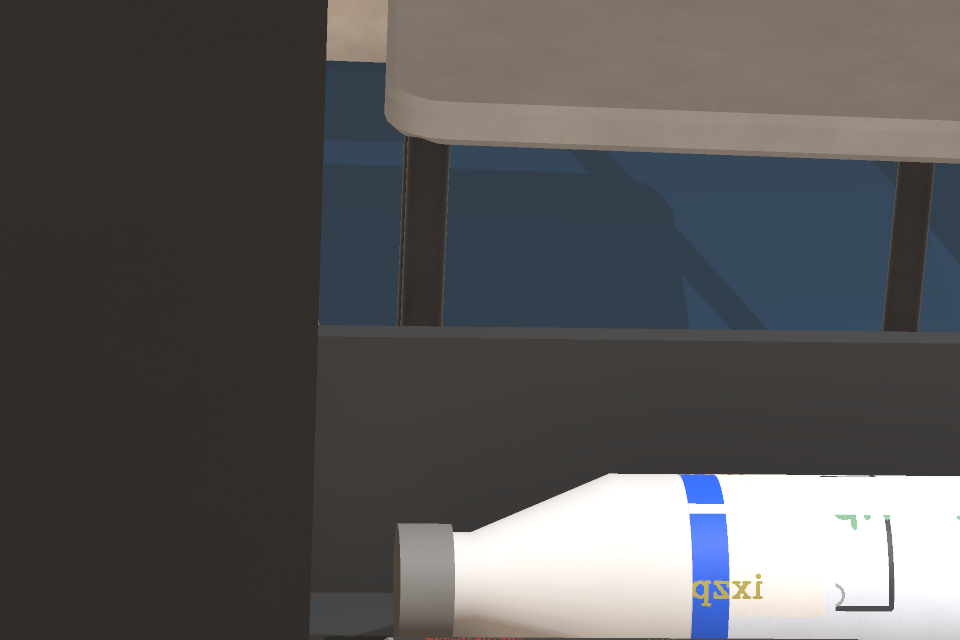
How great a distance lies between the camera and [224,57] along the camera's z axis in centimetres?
47.2

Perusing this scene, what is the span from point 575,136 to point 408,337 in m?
1.544

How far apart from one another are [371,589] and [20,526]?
1.578 ft

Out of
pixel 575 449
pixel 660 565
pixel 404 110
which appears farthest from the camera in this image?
pixel 404 110

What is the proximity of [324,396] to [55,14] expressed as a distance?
0.486 m

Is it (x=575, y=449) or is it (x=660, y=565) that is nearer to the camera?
(x=660, y=565)

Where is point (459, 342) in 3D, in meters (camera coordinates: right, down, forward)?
(-0.005, 0.006, 0.947)

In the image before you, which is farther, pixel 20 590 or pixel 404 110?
pixel 404 110

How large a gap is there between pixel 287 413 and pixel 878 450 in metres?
0.492

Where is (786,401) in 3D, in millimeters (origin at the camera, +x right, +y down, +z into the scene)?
(77, 21, 960)

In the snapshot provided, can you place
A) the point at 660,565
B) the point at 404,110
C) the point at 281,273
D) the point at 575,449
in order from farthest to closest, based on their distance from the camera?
the point at 404,110
the point at 575,449
the point at 660,565
the point at 281,273

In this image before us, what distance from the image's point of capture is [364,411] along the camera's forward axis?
953 mm

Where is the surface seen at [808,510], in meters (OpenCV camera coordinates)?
(0.078, 0.045, 0.910)

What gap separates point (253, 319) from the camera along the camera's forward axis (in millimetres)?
487

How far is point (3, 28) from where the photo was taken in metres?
0.467

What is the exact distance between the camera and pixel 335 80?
379.2cm

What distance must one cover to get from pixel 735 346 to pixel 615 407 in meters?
0.034

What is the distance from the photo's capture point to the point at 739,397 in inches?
37.73

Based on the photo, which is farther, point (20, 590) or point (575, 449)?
point (575, 449)

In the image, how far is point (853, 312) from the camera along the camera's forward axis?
3331mm

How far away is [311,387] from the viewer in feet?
1.613

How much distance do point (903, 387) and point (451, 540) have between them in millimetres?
129

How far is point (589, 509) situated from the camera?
0.909m
